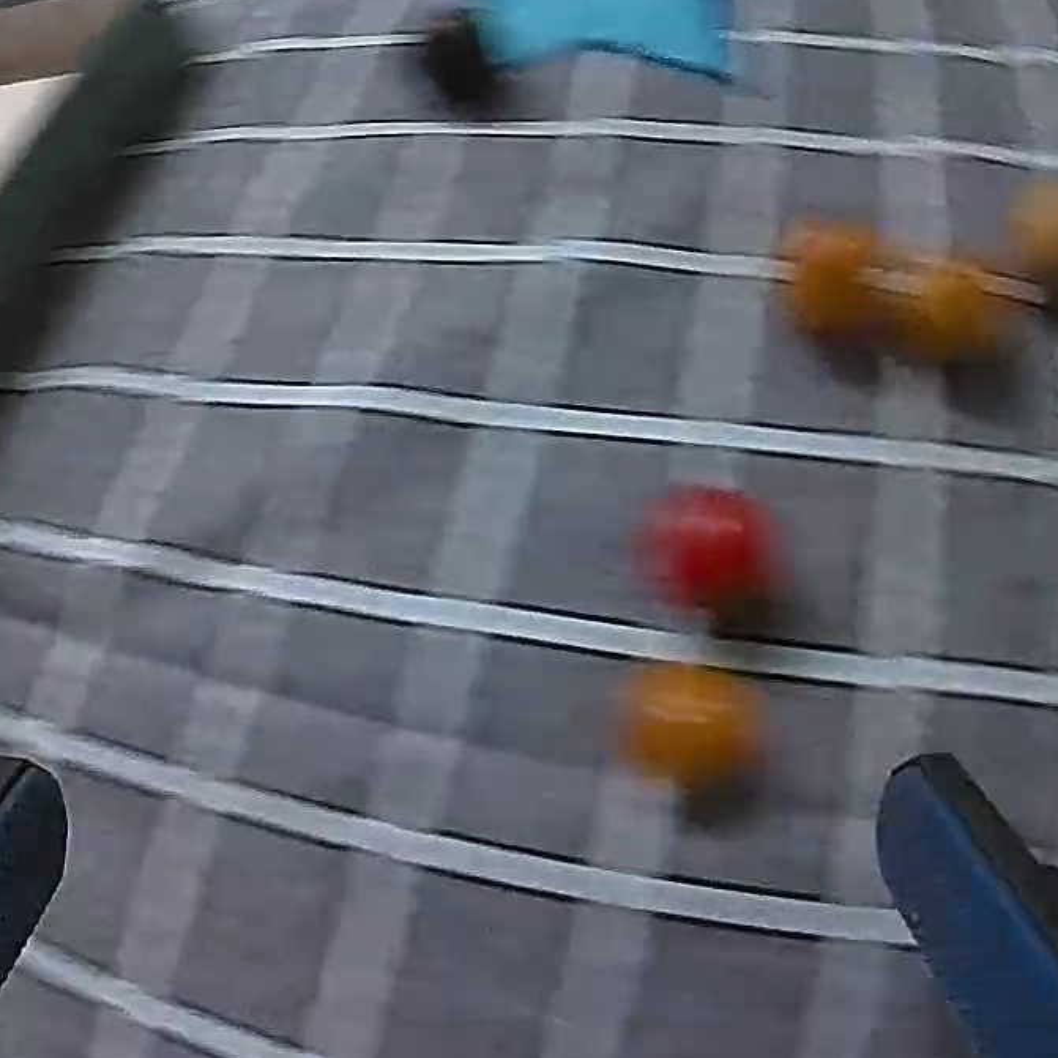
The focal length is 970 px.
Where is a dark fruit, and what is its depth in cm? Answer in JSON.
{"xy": [458, 55], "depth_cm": 23.2}
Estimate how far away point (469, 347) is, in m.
0.203
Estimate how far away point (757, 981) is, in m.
0.133
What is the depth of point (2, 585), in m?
0.203
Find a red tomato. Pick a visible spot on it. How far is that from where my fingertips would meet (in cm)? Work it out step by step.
Where the fingertips would meet: pixel (476, 759), depth ~ 12.9 cm
Red tomato: pixel (705, 543), depth ~ 15.3 cm
Ahead = object depth - fingertip depth = 15.3 - 12.9 = 2.4 cm
Right of the fingertips ~ 3.7 cm
Down from the fingertips ~ -2.8 cm
Distance = sqrt(ahead**2 + right**2 + down**2) = sqrt(2.4**2 + 3.7**2 + (-2.8)**2) = 5.2 cm
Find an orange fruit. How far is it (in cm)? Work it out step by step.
Position in the image: (688, 718)
Edge pixels: (623, 726), (757, 726)
Apparent size = 757 - 623 = 134 px
True size ~ 2.1 cm
Depth = focal length * true size / apparent size = 970 * 2.1 / 134 = 15.2 cm
